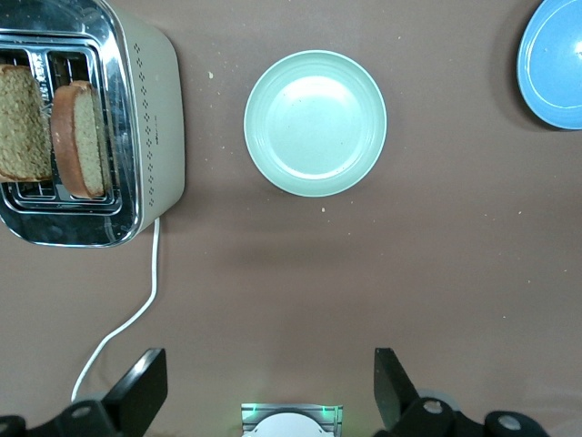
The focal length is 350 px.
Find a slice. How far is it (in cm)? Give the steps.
Location: (25, 137)
Opposite edges: (25, 66), (25, 181)
Apparent size = 181 - 66 = 115 px
Physical size ≈ 10.8 cm
Depth = focal length × physical size / apparent size = 350 × 10.8 / 115 = 32.9 cm
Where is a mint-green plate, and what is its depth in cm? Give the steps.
Location: (316, 120)
Opposite edges: (264, 175), (367, 72)
Apparent size = √((367 - 264)² + (175 - 72)²) = 146 px
Physical size ≈ 19.9 cm
Depth = focal length × physical size / apparent size = 350 × 19.9 / 146 = 47.7 cm
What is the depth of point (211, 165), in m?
0.53
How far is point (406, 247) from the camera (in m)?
0.57
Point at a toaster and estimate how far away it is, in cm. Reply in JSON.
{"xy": [69, 40], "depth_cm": 31.3}
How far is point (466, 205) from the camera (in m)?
0.55
